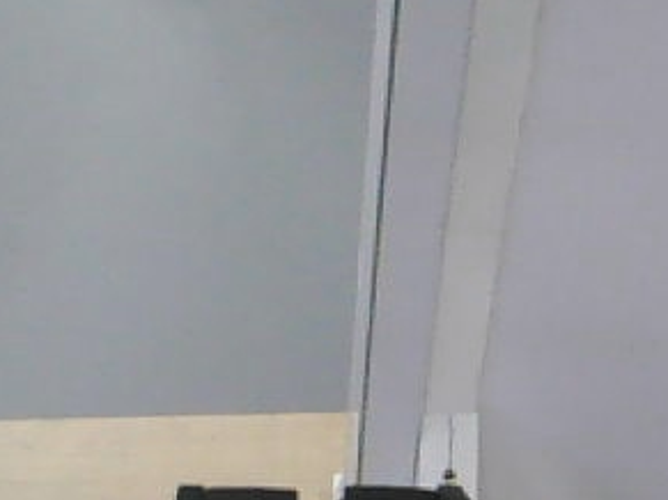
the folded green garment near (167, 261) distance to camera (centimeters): Not in the image.
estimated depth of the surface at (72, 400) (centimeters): 148
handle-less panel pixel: (448, 97)
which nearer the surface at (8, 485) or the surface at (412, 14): surface at (412, 14)
